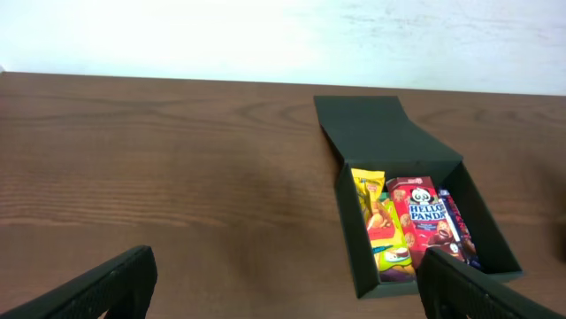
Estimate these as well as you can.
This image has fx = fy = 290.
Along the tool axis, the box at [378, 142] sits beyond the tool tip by 40 cm.
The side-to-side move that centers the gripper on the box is 16 cm to the right.
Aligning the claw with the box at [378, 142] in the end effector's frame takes 16 cm to the right and 12 cm down.
